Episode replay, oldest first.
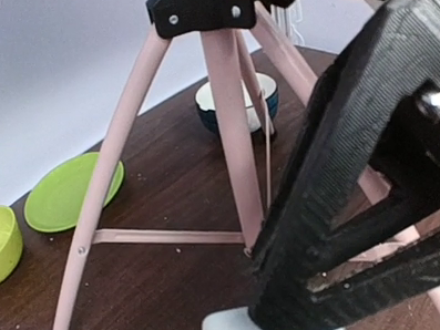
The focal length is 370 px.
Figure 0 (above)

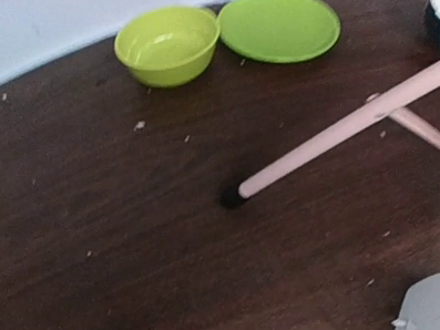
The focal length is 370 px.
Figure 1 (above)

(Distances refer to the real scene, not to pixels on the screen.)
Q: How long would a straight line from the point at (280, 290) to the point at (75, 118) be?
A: about 28.7 centimeters
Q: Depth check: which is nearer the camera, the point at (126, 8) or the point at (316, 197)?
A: the point at (316, 197)
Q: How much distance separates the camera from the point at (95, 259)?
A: about 31.1 centimeters
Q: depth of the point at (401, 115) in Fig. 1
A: about 23.9 centimeters
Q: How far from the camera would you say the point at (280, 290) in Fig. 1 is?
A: about 28.4 centimeters
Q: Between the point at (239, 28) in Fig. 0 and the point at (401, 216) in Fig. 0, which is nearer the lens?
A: the point at (401, 216) in Fig. 0
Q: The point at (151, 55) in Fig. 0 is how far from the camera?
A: about 18.8 centimeters
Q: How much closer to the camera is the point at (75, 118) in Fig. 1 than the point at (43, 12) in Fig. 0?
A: 8.7 centimeters
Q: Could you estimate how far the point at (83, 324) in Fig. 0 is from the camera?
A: about 32.9 centimeters
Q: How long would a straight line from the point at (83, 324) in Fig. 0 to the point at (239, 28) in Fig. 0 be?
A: about 30.4 centimeters
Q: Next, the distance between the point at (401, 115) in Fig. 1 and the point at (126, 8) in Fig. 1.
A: about 40.3 centimeters
